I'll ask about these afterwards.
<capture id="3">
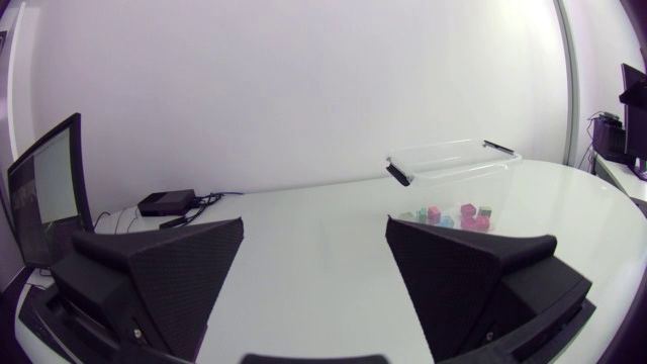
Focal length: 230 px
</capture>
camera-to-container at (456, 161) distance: 495 millimetres
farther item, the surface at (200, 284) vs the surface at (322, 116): The surface at (322, 116)
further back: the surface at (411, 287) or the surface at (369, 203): The surface at (369, 203)
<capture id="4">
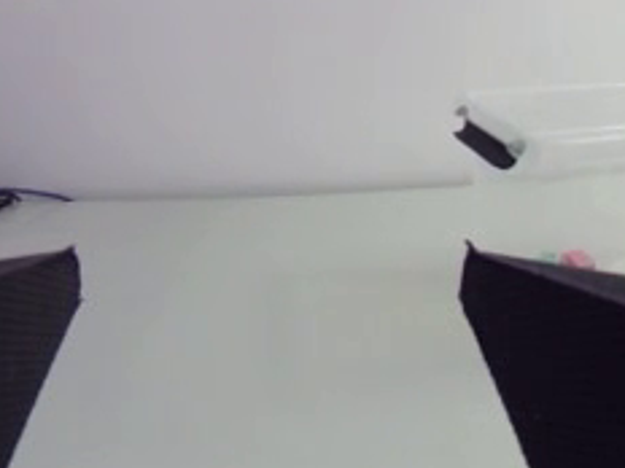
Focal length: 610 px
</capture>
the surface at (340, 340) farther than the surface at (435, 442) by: 120 millimetres
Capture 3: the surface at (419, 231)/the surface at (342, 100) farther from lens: The surface at (342, 100)
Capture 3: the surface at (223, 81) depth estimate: 708 millimetres
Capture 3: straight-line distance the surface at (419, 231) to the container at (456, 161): 526 millimetres
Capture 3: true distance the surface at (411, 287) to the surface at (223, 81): 797 millimetres
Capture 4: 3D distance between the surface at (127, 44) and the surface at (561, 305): 761 millimetres
